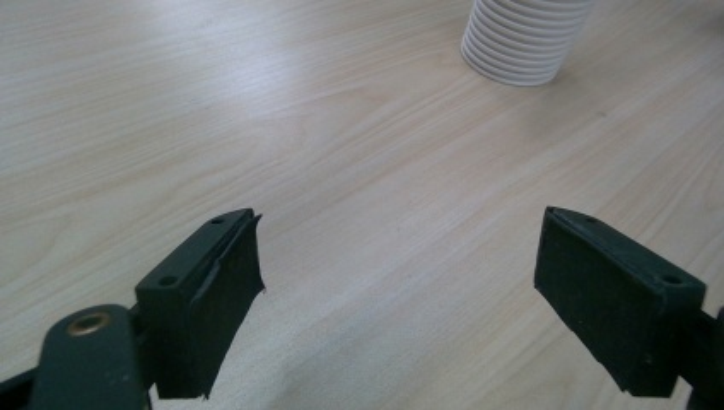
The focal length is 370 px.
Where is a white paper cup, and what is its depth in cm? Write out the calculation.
Position in the image: (521, 31)
Endpoints: (463, 42), (571, 42)
Size in pixels = 571 − 463 = 108 px
Actual size ≈ 6.9 cm
Depth = focal length × actual size ÷ size in pixels = 370 × 6.9 ÷ 108 = 23.6 cm
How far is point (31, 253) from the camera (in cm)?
15.8
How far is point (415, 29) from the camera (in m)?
0.294
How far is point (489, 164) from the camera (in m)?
0.212
